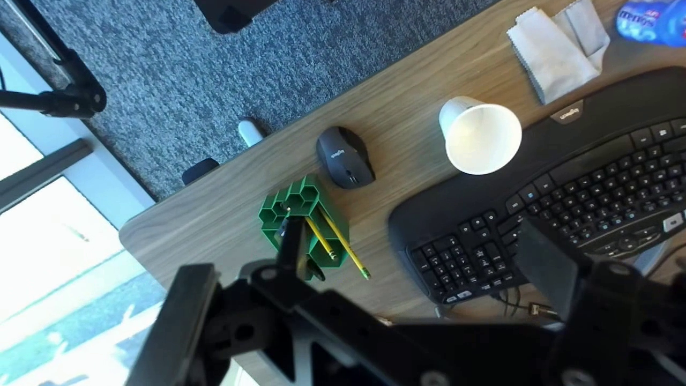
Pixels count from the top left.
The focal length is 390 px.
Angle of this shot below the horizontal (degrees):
65 deg
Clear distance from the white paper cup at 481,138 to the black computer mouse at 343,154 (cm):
10.3 cm
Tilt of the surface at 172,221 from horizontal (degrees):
0 deg
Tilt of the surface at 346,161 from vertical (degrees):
85 deg
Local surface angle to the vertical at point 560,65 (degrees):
81 deg
